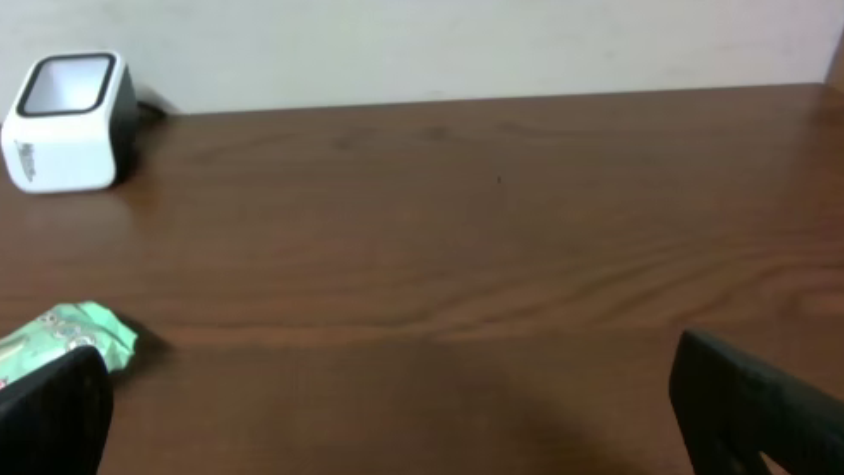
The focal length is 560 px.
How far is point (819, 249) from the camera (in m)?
0.363
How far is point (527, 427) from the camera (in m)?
0.261
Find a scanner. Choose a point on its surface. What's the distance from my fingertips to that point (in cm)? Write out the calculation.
Where the fingertips would meet: pixel (376, 392), depth ~ 9.5 cm
Scanner: pixel (66, 120), depth ~ 43.7 cm
Forward = object depth - fingertip depth = 43.7 - 9.5 = 34.2 cm
Right of the fingertips ~ -24.6 cm
Down from the fingertips ~ -8.8 cm
Total distance = sqrt(forward**2 + right**2 + down**2) = sqrt(34.2**2 + (-24.6)**2 + (-8.8)**2) = 43.0 cm
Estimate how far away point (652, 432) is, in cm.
25.6
